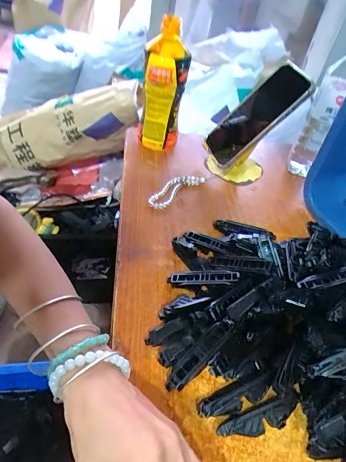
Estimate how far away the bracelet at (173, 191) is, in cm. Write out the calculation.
Edges: (151, 207), (198, 176)
True size ~ 8.5 cm
Size in pixels = sqrt((198 - 151)**2 + (207 - 176)**2) = 56 px
Focal length ~ 330 px
Distance from the camera = focal length * true size / size in pixels = 330 * 8.5 / 56 = 50.1 cm
